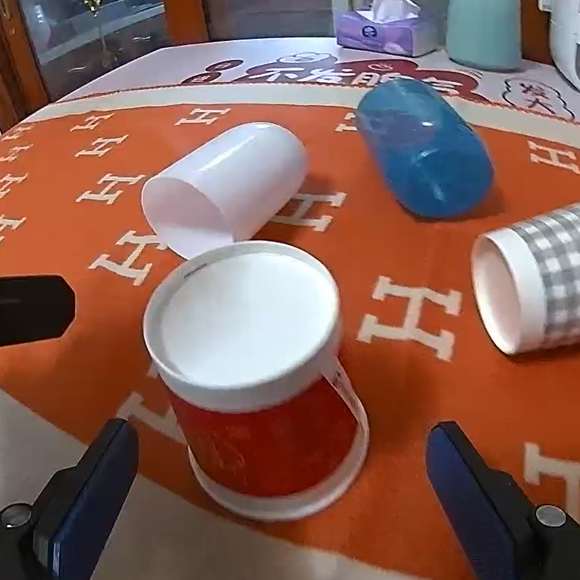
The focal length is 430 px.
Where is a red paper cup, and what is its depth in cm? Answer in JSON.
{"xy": [241, 330], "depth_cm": 11.3}
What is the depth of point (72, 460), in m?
0.17
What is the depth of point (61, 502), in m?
0.08
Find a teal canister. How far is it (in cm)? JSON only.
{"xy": [484, 12], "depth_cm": 43.7}
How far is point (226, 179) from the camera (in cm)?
22.3
